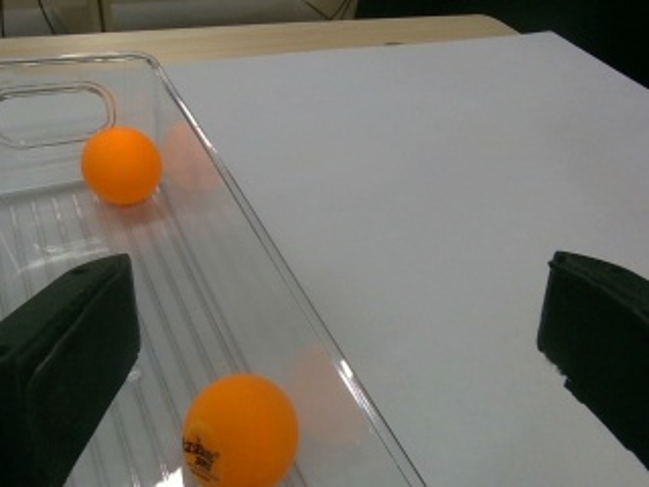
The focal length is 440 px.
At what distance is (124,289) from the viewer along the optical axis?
0.251ft

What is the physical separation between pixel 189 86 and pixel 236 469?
28.0 cm

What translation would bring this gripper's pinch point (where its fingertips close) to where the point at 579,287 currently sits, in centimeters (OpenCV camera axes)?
(4.1, 0.0, -3.7)

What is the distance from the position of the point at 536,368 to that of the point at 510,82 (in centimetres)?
34.3

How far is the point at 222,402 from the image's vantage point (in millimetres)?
140

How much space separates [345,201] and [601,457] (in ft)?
0.609

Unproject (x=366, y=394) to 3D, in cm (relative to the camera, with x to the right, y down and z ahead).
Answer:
(1.8, 6.6, 19.4)

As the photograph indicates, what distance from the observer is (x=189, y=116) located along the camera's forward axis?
0.185m

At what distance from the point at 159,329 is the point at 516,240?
232 mm

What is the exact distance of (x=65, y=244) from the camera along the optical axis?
21.1 centimetres

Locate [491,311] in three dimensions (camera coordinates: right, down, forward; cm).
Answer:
(9.4, 3.8, 25.4)

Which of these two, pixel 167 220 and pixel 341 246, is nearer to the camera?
pixel 167 220

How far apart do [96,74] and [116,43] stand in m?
0.211

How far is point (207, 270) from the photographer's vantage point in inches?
8.79

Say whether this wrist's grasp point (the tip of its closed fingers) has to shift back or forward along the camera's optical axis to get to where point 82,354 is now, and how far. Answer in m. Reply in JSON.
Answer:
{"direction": "back", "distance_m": 0.050}

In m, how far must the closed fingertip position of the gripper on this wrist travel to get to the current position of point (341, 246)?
0.145

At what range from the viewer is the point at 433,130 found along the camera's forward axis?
0.370m

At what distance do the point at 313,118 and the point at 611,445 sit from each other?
0.269 m

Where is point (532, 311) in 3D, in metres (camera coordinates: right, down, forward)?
(0.119, 0.039, 0.261)

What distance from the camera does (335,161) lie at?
31.1 cm

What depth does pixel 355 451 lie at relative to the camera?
0.182 m

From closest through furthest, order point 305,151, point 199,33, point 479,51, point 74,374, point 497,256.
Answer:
point 74,374 < point 497,256 < point 305,151 < point 199,33 < point 479,51

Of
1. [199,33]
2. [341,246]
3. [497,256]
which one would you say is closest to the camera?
[341,246]

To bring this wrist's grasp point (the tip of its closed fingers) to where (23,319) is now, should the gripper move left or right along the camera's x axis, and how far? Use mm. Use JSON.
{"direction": "left", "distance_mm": 43}

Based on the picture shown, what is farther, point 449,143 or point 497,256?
point 449,143

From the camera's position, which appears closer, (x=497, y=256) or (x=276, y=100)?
(x=497, y=256)

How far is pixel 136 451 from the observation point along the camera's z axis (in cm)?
16.2
